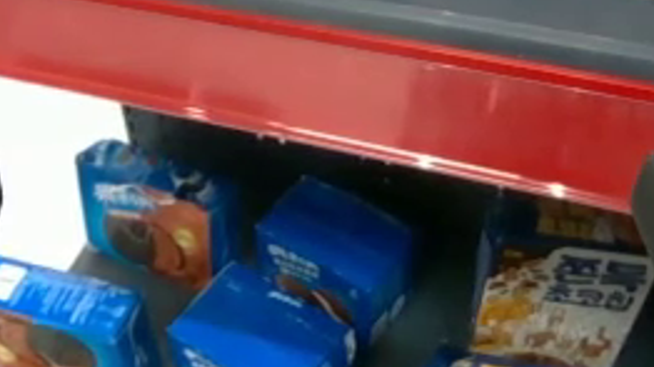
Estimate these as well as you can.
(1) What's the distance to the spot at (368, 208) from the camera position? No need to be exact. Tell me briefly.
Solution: 0.62 m.
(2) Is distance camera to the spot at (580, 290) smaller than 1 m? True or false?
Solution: True.
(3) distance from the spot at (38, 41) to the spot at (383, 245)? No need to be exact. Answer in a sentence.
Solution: They're about 0.36 m apart.
